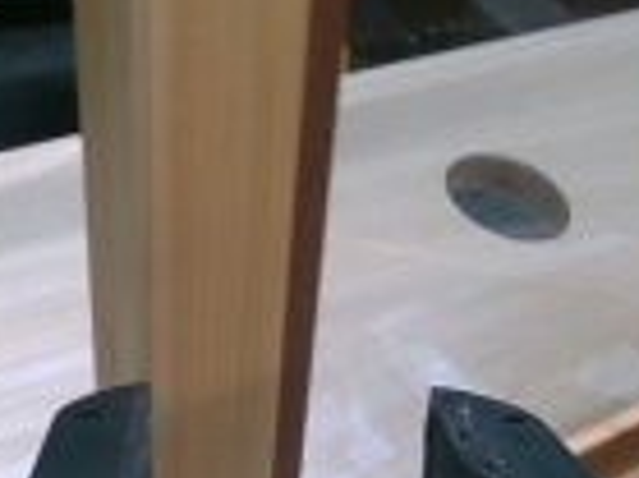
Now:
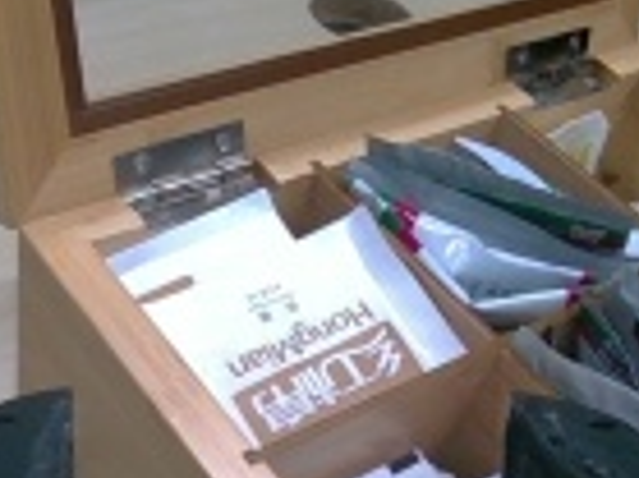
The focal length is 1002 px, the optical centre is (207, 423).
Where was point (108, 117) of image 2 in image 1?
out of view
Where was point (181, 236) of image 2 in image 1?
out of view
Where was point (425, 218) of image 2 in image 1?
out of view
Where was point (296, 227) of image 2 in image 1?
out of view
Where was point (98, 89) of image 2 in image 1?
out of view
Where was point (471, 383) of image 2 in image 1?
out of view
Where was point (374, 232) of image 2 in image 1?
out of view
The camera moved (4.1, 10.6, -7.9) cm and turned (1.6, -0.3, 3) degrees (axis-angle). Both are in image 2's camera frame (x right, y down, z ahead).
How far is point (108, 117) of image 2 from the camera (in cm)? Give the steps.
Same point in image 1: out of view, so can't triangulate
Estimated depth ~ 23.1 cm
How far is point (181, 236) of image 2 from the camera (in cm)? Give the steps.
Same point in image 1: out of view, so can't triangulate
Estimated depth ~ 23.9 cm
